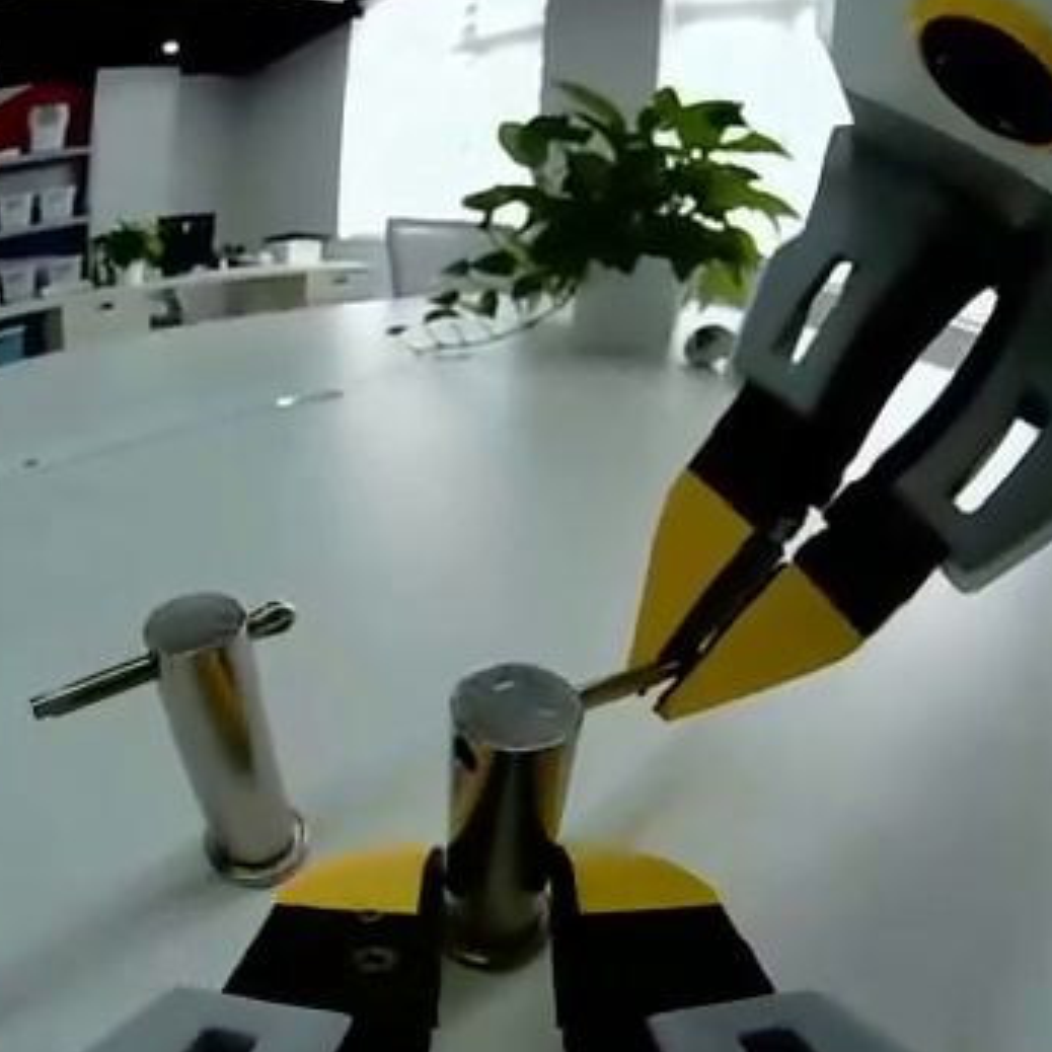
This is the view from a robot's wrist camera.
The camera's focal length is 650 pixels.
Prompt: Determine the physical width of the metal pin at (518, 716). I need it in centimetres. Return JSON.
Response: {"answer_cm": 1.7}

